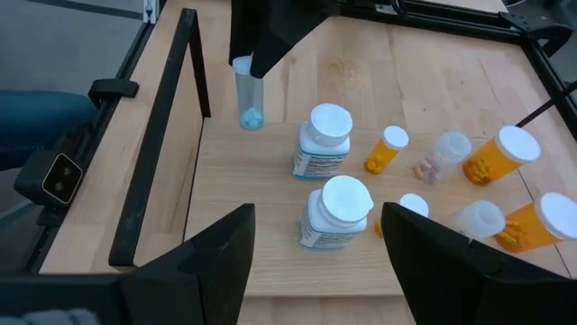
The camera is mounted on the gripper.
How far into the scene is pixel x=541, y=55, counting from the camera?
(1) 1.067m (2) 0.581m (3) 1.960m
2

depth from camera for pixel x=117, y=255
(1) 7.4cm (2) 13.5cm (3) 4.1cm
2

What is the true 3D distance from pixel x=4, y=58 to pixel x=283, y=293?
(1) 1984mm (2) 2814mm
1

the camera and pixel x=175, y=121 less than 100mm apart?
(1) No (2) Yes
1

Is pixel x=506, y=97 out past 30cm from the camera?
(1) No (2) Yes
2

